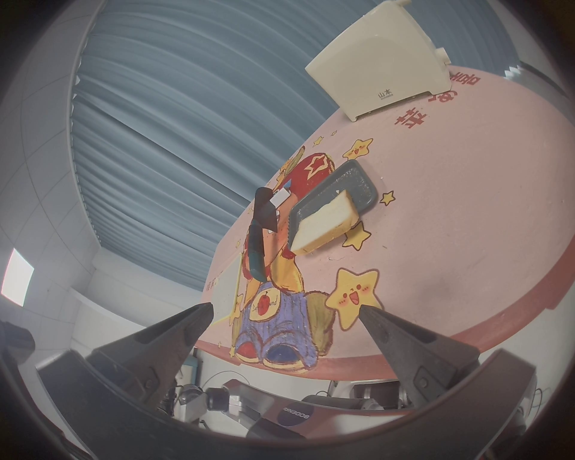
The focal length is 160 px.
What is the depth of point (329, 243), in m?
0.201
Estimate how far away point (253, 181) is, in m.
1.168
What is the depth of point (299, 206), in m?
0.297
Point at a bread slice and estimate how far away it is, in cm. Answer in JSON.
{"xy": [334, 219], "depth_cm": 17.0}
